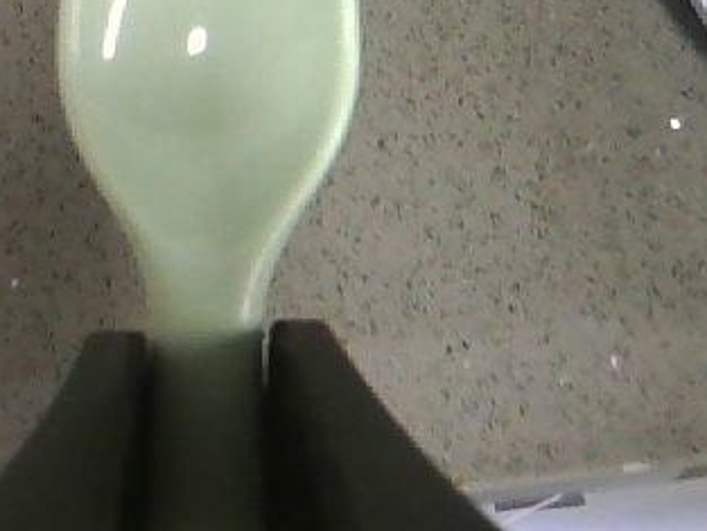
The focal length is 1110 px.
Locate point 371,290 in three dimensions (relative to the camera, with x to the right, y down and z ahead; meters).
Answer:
(0.007, 0.009, 0.421)

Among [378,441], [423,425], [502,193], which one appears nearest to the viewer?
[378,441]

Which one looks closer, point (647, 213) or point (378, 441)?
point (378, 441)

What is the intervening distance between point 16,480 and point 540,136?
1.263ft

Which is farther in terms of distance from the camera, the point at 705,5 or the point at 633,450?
the point at 705,5

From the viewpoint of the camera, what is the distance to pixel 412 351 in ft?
1.364

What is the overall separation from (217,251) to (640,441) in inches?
13.02

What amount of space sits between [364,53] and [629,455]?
0.178 metres

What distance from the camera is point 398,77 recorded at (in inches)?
17.80

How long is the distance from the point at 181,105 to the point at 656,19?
1.324 ft

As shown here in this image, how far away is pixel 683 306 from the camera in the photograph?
0.436m

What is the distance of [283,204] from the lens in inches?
4.42

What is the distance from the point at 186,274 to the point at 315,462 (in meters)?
0.027

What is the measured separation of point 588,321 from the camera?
0.428 m

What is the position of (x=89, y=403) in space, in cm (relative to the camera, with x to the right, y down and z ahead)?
(-2.3, 1.2, 9.8)

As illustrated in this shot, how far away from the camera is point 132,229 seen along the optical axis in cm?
11.2

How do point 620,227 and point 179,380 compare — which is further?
point 620,227

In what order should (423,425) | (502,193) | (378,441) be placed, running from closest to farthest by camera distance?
1. (378,441)
2. (423,425)
3. (502,193)

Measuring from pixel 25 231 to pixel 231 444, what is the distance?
0.320 metres

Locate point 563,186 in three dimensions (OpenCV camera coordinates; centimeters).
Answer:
(8.0, -3.1, 44.6)

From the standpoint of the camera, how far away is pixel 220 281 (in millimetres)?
111

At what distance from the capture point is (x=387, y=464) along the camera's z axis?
0.304 ft

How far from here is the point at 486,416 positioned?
41.2cm
